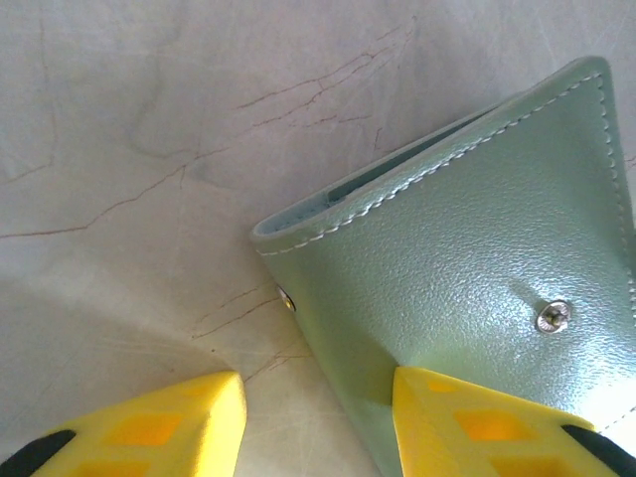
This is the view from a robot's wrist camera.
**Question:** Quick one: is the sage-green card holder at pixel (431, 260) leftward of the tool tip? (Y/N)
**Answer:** N

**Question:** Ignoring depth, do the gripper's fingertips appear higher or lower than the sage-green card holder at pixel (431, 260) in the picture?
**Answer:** lower

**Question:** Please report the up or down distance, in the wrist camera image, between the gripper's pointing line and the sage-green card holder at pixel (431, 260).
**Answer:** up by 34mm

